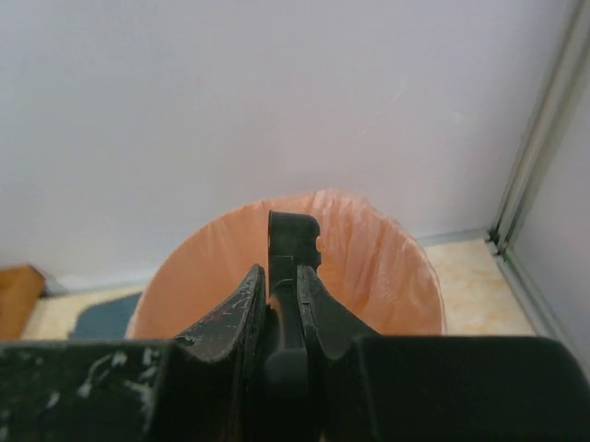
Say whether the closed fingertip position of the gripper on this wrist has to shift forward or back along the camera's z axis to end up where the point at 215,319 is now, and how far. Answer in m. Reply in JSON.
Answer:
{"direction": "back", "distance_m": 0.059}

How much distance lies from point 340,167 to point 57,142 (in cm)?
37.1

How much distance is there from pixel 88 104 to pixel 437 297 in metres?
0.43

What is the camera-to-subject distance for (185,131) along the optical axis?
1.493 ft

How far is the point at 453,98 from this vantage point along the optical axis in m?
0.44

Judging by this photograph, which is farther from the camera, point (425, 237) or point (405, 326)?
point (425, 237)

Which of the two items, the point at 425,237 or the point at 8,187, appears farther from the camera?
the point at 425,237

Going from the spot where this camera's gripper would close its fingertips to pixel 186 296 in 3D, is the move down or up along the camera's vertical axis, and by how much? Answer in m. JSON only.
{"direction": "down", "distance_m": 0.045}

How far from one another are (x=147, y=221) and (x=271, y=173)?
0.21 m

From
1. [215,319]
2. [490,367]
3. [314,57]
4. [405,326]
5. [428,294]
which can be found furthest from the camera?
[314,57]

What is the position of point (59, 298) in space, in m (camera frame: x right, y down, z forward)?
(-0.417, 0.133, 0.633)

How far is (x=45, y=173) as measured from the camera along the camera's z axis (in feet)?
1.60

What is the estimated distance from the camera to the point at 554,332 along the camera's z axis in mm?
466

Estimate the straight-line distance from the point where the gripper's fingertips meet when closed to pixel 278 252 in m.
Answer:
0.03

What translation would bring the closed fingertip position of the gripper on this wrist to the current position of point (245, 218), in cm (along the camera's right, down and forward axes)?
(-4.3, -2.5, 19.6)

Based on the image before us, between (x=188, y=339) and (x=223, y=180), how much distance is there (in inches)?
17.84

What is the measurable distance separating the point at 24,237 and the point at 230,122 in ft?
1.33

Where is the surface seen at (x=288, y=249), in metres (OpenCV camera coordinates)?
(-0.003, 0.013, 0.183)

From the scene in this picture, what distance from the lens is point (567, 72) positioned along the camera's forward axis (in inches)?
15.61

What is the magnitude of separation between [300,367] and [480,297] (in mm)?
514

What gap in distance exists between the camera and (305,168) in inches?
19.95

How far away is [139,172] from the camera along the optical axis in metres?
0.50

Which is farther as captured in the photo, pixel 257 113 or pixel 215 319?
pixel 257 113

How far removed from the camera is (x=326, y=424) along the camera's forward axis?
62 mm

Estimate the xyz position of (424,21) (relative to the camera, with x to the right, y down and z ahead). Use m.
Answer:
(0.137, -0.214, 0.378)

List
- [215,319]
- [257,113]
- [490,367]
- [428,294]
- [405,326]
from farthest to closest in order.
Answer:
[257,113] → [405,326] → [428,294] → [215,319] → [490,367]

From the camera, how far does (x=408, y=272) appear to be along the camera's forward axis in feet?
0.94
